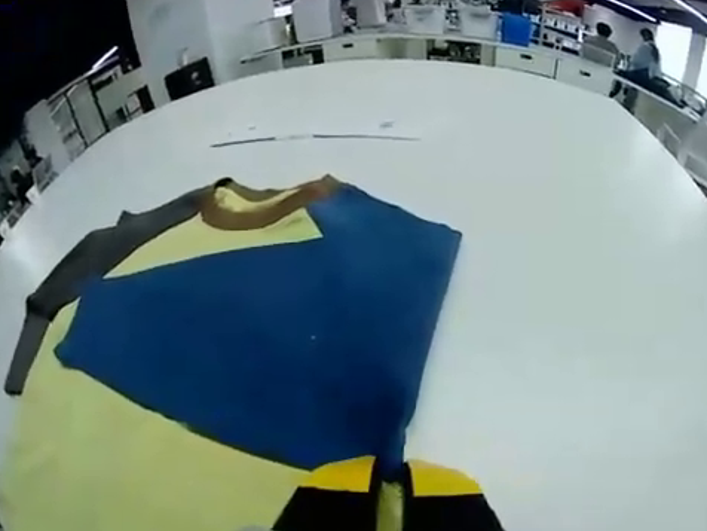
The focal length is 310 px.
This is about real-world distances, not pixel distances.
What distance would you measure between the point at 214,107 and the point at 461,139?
2.034ft

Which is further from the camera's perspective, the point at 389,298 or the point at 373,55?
the point at 373,55

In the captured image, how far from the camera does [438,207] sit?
0.226 metres

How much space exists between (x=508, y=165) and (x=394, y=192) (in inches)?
4.91

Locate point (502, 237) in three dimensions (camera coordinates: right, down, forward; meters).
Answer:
(0.101, -0.022, 0.197)

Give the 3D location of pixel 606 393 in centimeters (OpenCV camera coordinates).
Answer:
(12.9, 6.0, 11.0)

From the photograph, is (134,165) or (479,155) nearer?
(479,155)

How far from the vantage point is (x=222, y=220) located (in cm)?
24.7

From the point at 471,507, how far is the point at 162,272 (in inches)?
9.56

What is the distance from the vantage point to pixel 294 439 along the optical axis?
11.2 cm

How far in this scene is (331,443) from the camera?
10.9 centimetres

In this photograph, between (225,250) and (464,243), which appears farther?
(225,250)

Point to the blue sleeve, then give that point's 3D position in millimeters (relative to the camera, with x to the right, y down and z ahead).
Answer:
(279, 335), at (-36, 33, 147)

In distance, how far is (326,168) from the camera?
11.54 inches

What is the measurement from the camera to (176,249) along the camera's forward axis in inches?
9.21

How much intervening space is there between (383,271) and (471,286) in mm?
52

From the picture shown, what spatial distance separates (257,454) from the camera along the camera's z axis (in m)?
0.114

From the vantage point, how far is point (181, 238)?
24.3 cm
